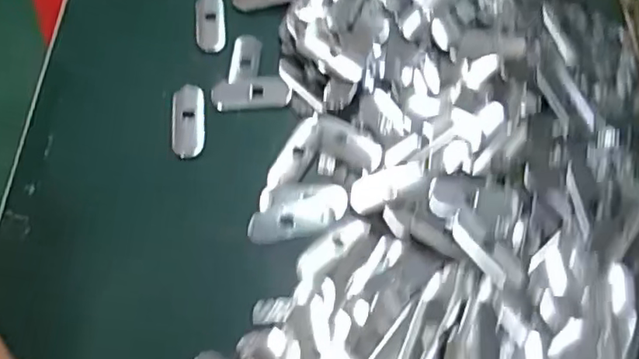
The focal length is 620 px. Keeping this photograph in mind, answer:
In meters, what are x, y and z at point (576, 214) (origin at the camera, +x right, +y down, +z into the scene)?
(0.145, 0.020, 0.350)

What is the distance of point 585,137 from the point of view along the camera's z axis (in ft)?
1.233

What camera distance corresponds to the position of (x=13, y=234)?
0.354 meters

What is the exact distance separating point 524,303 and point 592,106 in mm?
149

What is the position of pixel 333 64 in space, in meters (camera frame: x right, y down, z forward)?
(0.009, -0.073, 0.392)

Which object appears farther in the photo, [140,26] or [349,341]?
[140,26]

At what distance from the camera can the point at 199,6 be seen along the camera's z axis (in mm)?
428

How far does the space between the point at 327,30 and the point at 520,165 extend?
0.152 m

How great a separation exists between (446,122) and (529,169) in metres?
0.055

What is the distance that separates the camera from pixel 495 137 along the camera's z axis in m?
0.367

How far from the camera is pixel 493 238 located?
1.114 ft

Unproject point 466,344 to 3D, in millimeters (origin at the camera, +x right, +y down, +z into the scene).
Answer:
(73, 83, 311)

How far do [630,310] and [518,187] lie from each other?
8.6 cm

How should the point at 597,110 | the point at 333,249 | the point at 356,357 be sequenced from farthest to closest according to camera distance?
the point at 597,110, the point at 333,249, the point at 356,357

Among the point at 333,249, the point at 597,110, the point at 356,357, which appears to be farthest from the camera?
the point at 597,110

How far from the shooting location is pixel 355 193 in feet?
1.175

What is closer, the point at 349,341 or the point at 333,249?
the point at 349,341

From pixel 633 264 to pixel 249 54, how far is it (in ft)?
0.871

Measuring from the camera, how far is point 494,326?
314mm

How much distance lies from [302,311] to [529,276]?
0.122 m

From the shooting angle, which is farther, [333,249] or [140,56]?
[140,56]

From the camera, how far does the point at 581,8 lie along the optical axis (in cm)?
43.3

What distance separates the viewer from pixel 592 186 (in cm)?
35.9
